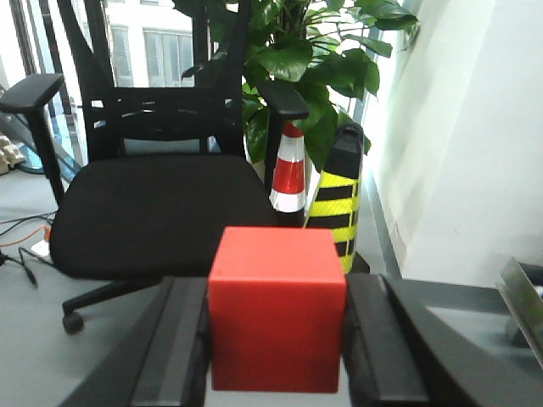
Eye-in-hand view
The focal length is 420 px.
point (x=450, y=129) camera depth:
110.5 cm
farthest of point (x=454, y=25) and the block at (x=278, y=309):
point (x=454, y=25)
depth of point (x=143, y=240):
90.6 cm
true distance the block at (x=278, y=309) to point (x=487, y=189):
120.1 cm
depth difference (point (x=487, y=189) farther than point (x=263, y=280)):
105.4 cm
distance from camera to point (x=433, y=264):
130.8 cm
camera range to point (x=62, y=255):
87.3 cm
